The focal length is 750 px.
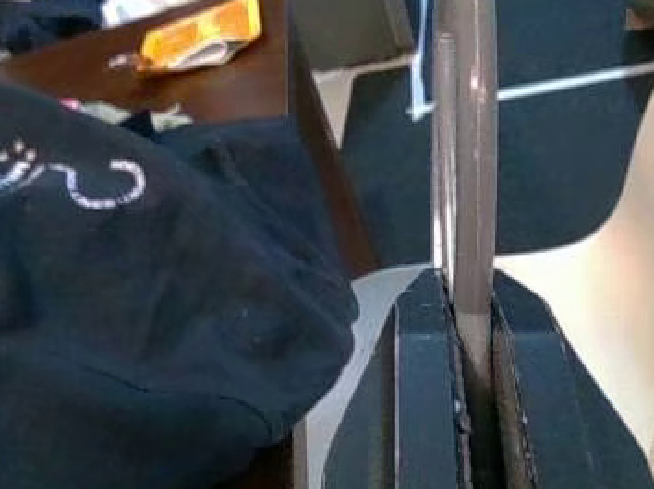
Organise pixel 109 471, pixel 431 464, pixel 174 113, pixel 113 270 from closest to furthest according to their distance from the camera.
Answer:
pixel 431 464 < pixel 109 471 < pixel 113 270 < pixel 174 113

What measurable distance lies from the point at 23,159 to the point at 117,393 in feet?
0.515

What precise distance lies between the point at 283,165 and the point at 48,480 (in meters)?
0.229

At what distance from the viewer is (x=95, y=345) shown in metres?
0.304

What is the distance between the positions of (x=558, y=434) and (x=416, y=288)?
27 millimetres

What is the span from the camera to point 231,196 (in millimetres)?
395

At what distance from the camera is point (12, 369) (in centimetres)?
27.8

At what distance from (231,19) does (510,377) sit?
0.679m

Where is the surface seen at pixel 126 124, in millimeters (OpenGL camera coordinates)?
(-144, 88, -550)

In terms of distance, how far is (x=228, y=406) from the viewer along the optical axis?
0.883ft

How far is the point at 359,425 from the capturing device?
7.7 centimetres

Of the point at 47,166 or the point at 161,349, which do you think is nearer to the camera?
the point at 161,349

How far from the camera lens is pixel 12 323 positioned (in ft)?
0.991

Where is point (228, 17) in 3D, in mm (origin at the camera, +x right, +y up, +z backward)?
(-95, 220, -718)

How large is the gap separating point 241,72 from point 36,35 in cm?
62.0

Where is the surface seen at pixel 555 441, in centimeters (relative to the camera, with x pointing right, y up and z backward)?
(2.2, -1.9, -7.0)

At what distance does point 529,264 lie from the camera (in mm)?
754

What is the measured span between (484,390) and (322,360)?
0.768 ft

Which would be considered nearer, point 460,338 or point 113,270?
point 460,338

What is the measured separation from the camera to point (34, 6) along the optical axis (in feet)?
3.669

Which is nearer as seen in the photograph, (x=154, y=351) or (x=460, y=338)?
(x=460, y=338)

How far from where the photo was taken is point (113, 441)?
268 mm

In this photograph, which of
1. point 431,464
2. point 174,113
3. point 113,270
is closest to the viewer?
point 431,464
